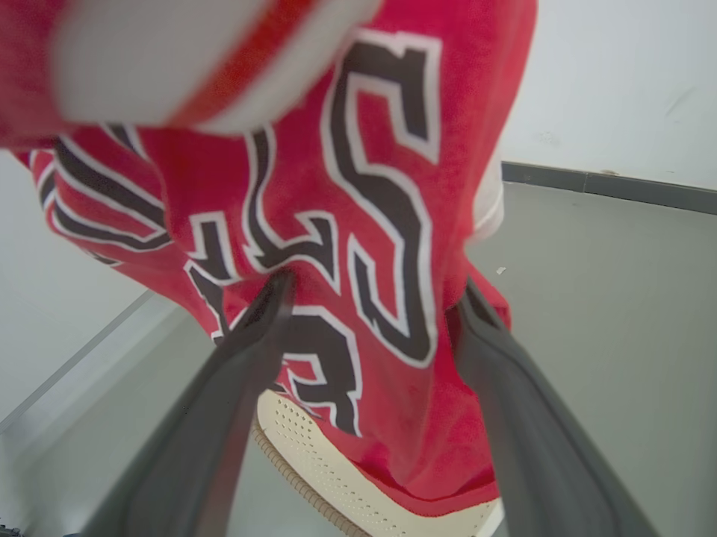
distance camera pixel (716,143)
18.8 inches.
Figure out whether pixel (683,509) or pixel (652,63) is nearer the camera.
Pixel (683,509).
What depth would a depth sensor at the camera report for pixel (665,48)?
17.7 inches.
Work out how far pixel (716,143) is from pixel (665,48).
5.7 inches.
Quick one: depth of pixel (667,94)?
18.8 inches.
